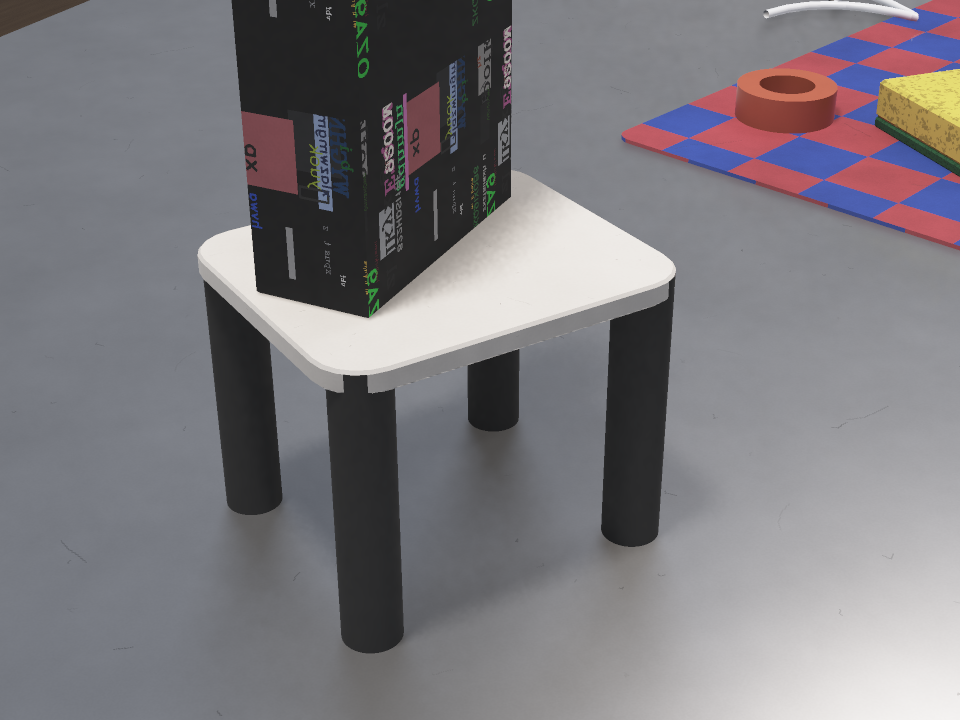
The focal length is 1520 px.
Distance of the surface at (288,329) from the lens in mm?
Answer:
Measured from the camera, the surface at (288,329) is 450 millimetres away.
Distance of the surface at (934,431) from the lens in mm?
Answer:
Measured from the camera, the surface at (934,431) is 590 millimetres away.
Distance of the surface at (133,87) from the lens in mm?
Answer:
Measured from the camera, the surface at (133,87) is 938 millimetres away.
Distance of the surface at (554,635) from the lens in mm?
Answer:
Measured from the camera, the surface at (554,635) is 485 millimetres away.
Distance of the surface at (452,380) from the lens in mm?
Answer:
Measured from the camera, the surface at (452,380) is 626 millimetres away.
